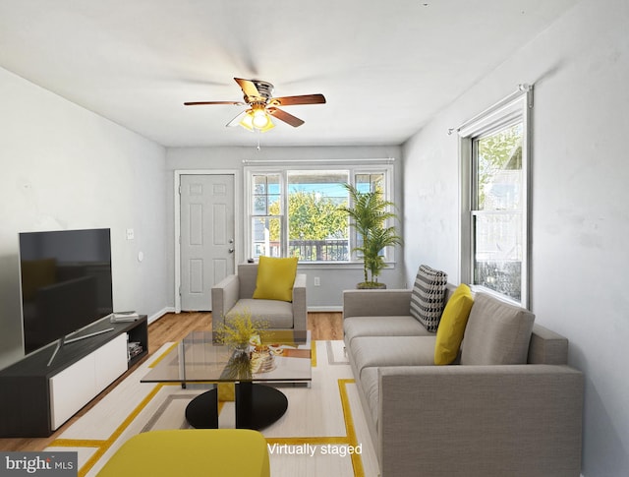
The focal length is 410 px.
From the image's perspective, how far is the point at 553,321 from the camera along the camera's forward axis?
2.19 metres

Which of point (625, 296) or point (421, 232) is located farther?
point (421, 232)

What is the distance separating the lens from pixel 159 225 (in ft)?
18.3

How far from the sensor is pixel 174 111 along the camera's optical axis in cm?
396

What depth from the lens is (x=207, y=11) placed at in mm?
2068

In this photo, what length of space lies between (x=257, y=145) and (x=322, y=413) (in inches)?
151

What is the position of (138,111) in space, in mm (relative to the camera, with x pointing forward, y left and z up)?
(3945, 1695, 1218)

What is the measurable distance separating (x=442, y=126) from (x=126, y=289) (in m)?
3.77

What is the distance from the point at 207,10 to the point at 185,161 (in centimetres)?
396

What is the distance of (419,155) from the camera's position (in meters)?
4.85

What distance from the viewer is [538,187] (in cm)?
233

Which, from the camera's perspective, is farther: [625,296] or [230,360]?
[230,360]

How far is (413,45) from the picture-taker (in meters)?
2.50

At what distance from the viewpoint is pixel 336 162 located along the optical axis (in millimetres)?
5770

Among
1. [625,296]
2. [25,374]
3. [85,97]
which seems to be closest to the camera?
[625,296]

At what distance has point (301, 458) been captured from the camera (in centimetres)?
221

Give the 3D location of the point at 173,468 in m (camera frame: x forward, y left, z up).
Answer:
(1.44, 0.50, -0.81)

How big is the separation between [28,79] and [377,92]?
105 inches

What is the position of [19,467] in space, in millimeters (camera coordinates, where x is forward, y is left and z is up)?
(2143, 1541, -1195)

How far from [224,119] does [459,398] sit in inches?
137

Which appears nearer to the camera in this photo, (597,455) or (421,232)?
(597,455)

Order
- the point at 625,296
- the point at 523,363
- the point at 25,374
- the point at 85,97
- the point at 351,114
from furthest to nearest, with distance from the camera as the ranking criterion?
the point at 351,114
the point at 85,97
the point at 25,374
the point at 523,363
the point at 625,296

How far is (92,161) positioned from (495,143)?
3.59 meters
